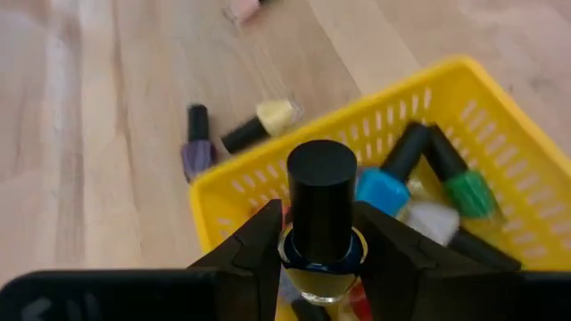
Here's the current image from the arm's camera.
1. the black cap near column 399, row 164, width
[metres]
0.014
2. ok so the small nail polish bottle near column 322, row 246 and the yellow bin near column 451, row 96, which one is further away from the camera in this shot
yellow bin
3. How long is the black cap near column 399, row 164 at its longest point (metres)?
0.032
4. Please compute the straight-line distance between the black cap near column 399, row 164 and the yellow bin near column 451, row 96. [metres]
0.044
